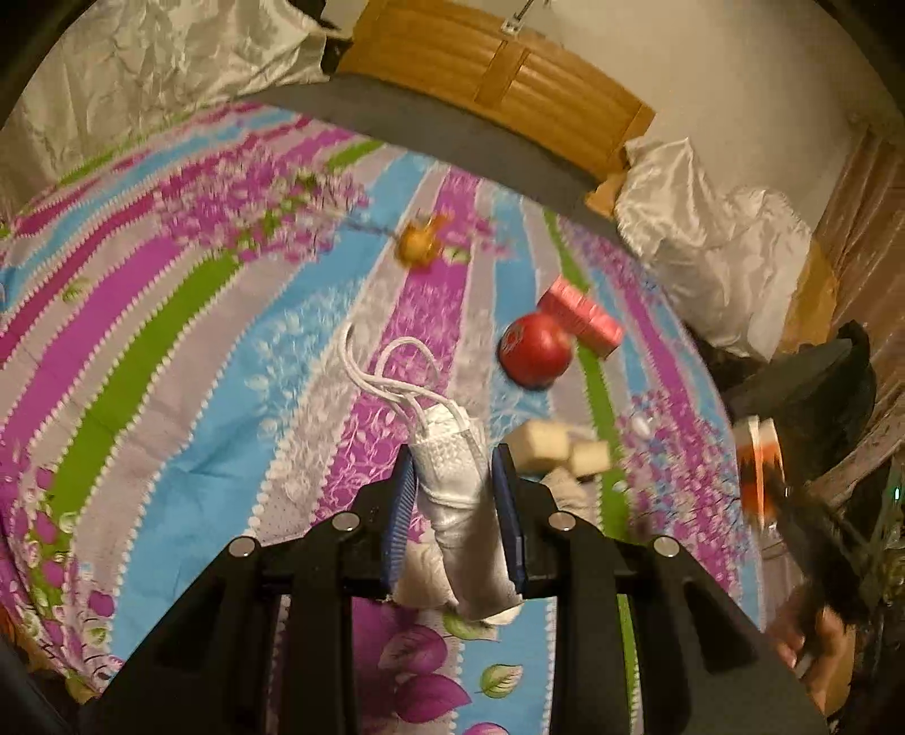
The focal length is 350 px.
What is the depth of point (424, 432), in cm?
11.5
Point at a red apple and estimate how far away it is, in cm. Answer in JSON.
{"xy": [535, 348], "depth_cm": 34.7}
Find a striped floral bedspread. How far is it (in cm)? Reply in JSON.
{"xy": [180, 406], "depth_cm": 19.5}
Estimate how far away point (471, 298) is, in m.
0.425
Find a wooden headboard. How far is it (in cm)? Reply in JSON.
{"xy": [586, 111], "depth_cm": 123.2}
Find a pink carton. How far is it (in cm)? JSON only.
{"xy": [564, 302], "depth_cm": 47.0}
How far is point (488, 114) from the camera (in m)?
1.307
